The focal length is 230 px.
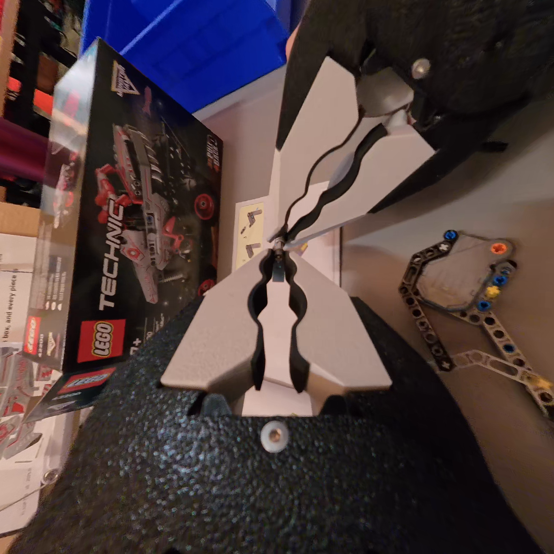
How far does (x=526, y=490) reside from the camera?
137 mm

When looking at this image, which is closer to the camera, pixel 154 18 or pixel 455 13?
pixel 455 13

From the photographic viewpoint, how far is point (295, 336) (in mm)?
79

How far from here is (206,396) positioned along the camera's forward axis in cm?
6.2

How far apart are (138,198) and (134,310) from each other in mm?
99

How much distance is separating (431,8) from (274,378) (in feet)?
0.810

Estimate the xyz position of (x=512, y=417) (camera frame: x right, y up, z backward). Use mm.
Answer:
(145, -87, -143)

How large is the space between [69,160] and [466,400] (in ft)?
1.144

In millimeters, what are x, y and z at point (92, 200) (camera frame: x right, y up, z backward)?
(-142, 59, -179)

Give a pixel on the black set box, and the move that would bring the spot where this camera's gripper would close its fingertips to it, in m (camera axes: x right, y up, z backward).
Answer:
[135, 224], offset (-0.124, 0.031, -0.051)

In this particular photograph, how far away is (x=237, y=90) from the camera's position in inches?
11.93

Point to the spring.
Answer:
(279, 245)

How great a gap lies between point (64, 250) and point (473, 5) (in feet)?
0.845

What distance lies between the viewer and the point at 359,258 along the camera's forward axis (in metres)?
0.201

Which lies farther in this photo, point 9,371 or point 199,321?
point 9,371

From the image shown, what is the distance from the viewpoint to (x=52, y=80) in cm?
292.2

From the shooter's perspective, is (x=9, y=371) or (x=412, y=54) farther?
(x=9, y=371)

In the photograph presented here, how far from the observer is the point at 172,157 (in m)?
0.237

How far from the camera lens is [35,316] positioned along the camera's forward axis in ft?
0.641
